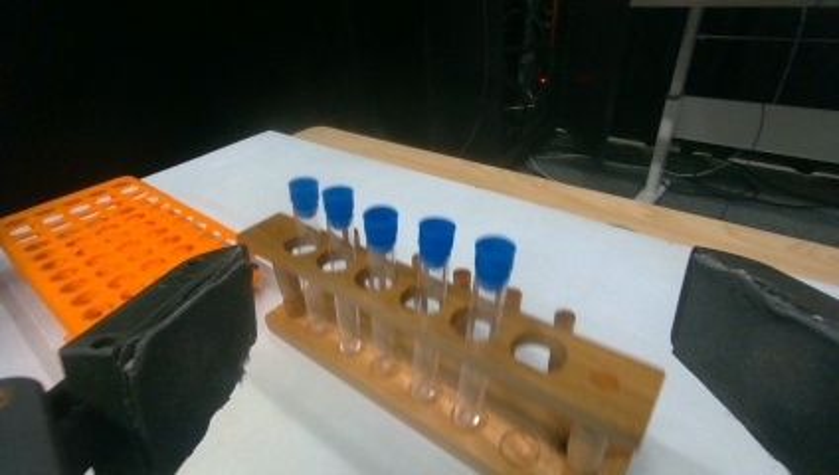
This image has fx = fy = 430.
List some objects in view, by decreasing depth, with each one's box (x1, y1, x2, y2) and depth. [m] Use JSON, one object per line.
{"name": "test tube with blue cap", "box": [289, 176, 328, 334], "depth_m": 0.231}
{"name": "test tube with blue cap", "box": [323, 186, 362, 354], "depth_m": 0.218}
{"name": "test tube with blue cap", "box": [364, 206, 398, 374], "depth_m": 0.196}
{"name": "test tube with blue cap", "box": [412, 218, 455, 402], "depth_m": 0.184}
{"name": "test tube with blue cap", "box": [451, 236, 516, 429], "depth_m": 0.168}
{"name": "wooden test tube rack", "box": [239, 214, 663, 473], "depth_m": 0.159}

